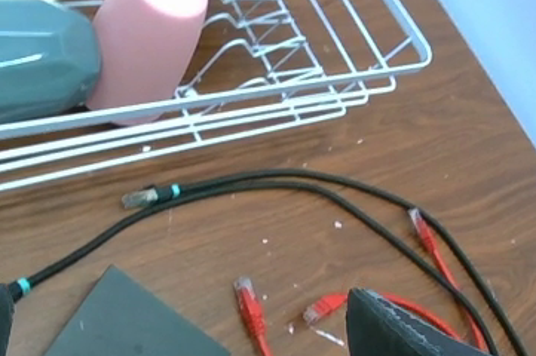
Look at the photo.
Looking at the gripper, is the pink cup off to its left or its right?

left

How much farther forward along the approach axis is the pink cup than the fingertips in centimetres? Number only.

24.1

